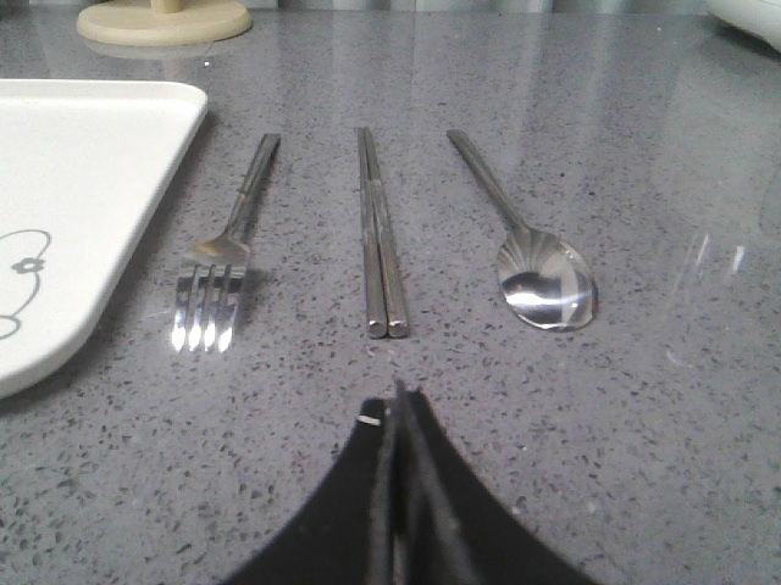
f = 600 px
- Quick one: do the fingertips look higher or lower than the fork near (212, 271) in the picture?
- Lower
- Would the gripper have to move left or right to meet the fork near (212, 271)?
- Left
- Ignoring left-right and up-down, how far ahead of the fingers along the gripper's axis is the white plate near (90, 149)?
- 22.8 centimeters
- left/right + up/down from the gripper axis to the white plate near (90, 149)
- 16.3 centimeters to the left / 2.2 centimeters up
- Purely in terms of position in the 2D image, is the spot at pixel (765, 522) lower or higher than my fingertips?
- Lower
